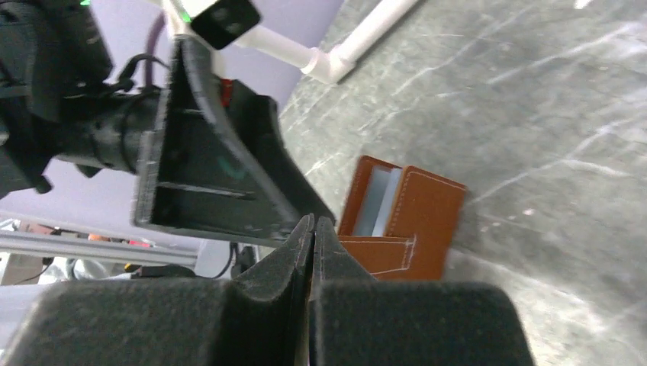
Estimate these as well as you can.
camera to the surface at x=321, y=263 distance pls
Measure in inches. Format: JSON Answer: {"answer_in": 3.5}
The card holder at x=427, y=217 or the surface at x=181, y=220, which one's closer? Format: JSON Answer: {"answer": "surface at x=181, y=220"}
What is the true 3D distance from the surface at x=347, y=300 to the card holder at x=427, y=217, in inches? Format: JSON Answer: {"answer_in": 8.0}
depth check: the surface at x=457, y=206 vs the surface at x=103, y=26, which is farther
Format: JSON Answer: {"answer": "surface at x=103, y=26"}
